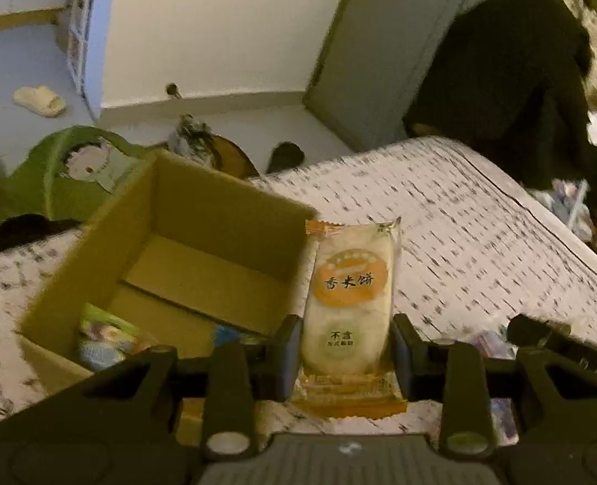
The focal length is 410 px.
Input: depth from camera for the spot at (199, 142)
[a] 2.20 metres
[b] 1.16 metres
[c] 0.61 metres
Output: [b] 1.16 metres
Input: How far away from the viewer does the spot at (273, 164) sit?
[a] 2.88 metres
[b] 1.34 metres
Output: [b] 1.34 metres
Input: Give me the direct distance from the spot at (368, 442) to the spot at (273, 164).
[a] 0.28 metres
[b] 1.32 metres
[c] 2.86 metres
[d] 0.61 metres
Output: [b] 1.32 metres
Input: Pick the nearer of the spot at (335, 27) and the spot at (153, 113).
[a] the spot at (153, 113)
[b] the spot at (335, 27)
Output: [a] the spot at (153, 113)
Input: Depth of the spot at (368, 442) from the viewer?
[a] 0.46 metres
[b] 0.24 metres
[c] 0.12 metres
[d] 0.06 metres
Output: [d] 0.06 metres
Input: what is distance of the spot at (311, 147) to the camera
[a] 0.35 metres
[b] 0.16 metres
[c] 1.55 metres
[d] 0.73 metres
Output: [c] 1.55 metres
